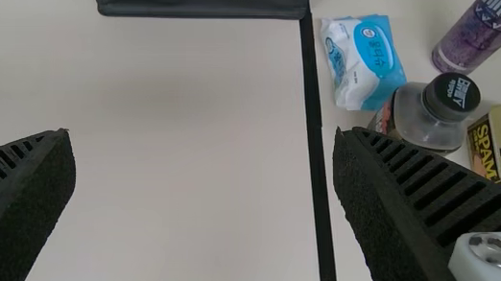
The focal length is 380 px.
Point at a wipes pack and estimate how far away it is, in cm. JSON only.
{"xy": [366, 66], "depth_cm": 44.1}
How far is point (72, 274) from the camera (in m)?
0.396
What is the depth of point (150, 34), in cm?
52.4
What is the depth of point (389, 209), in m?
0.079
